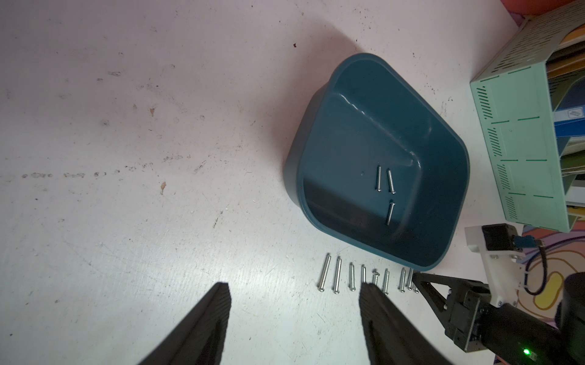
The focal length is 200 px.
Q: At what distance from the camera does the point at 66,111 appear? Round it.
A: 15 cm.
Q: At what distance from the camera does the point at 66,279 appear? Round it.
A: 16 cm.
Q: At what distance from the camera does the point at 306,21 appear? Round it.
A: 23 cm.
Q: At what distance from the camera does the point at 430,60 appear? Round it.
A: 32 cm.
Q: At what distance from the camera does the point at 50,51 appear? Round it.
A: 15 cm.
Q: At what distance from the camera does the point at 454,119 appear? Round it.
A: 36 cm.
